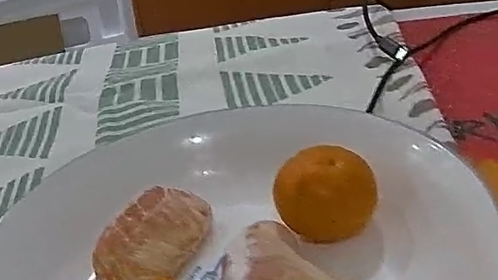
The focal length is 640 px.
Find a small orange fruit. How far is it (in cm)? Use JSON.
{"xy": [326, 186], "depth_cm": 25.6}
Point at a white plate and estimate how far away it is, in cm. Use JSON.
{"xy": [430, 252], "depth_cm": 23.3}
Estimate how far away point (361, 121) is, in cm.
28.9
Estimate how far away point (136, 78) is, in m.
0.462
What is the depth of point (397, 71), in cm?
40.4
